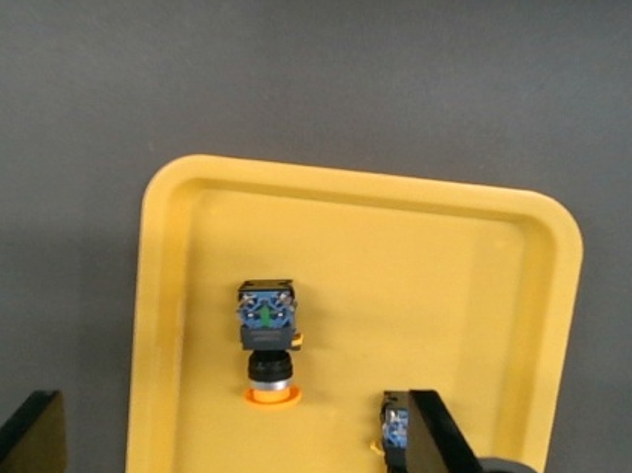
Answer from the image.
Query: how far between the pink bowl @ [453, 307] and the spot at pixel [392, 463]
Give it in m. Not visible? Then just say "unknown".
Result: unknown
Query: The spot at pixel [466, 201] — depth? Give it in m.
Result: 0.357
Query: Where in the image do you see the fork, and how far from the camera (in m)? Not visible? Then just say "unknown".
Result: unknown
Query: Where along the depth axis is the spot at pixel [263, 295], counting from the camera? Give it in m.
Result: 0.368
